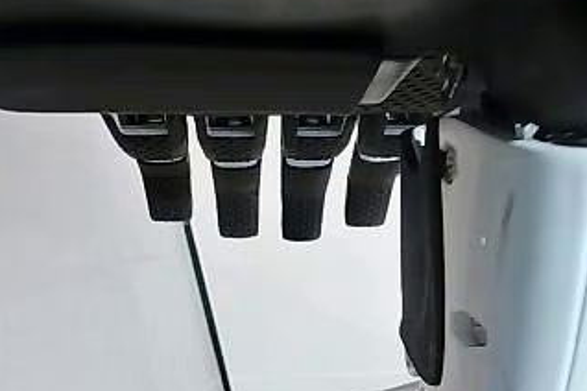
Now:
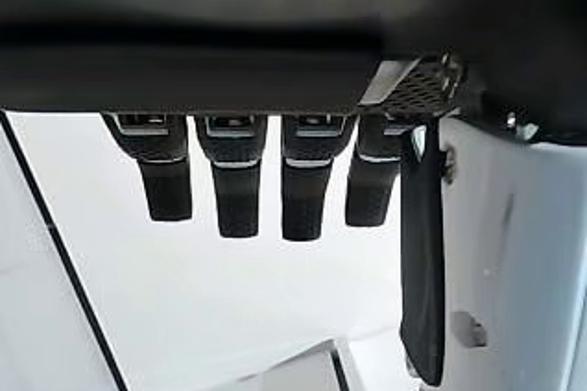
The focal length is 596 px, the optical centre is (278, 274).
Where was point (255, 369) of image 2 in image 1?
out of view
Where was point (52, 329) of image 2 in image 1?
[175, 319]
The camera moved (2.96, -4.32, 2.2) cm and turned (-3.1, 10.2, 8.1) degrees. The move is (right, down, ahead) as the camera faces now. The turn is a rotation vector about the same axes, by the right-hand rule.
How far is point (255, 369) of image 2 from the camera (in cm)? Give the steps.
Same point in image 1: out of view, so can't triangulate
Depth by eye ≈ 171.6 cm
